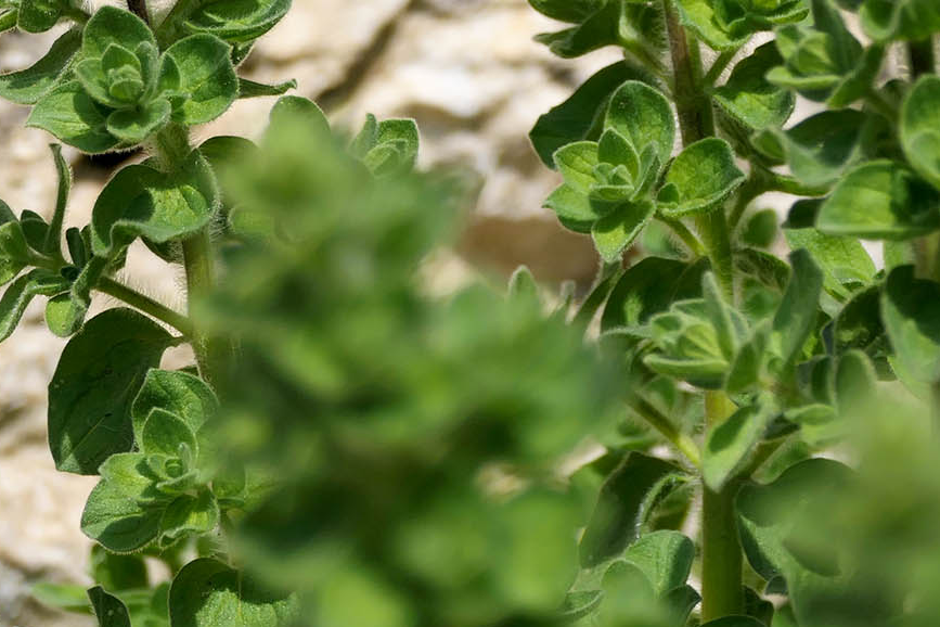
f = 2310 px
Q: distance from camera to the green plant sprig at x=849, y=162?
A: About 274 millimetres from the camera.
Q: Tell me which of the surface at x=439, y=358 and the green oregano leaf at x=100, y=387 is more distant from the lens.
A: The green oregano leaf at x=100, y=387 sits farther back.
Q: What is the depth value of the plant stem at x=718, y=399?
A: The depth is 319 millimetres.
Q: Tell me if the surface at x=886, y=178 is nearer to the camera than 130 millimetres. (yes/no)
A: No
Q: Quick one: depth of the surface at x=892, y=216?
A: About 272 millimetres.
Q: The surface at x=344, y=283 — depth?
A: It's roughly 221 millimetres from the lens.
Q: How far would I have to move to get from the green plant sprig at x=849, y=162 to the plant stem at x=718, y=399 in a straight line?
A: That's roughly 58 millimetres.
